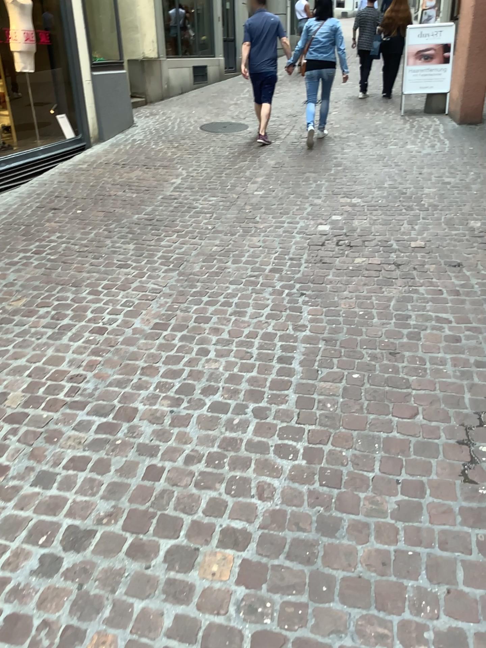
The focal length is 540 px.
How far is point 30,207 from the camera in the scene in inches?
197

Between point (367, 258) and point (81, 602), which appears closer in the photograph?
point (81, 602)

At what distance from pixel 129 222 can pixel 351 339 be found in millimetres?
2468

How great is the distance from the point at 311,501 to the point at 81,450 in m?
0.95

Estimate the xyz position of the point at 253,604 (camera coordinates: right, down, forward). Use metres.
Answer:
(0.03, 0.85, 1.58)

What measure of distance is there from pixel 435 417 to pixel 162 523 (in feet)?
3.92

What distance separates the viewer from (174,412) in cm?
237

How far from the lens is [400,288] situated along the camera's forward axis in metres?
3.29

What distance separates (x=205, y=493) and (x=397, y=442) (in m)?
0.79

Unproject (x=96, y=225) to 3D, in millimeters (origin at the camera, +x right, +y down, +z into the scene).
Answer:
(-1221, -767, 4504)

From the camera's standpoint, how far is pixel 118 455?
2150 mm

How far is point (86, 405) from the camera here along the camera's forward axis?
8.03 feet

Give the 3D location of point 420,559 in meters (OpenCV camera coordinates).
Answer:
(0.56, 0.76, 1.68)

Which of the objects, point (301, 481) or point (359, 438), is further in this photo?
point (359, 438)

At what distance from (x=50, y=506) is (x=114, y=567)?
1.26ft

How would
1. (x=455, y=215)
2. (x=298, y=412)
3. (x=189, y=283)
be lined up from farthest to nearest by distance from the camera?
(x=455, y=215)
(x=189, y=283)
(x=298, y=412)

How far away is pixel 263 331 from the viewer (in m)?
2.93

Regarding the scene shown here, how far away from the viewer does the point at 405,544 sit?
5.67ft

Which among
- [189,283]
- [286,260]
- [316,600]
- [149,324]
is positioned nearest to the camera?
[316,600]

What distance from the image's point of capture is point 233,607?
158cm

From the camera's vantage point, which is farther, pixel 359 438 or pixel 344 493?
pixel 359 438

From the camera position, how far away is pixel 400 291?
327cm

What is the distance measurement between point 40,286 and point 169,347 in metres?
1.22
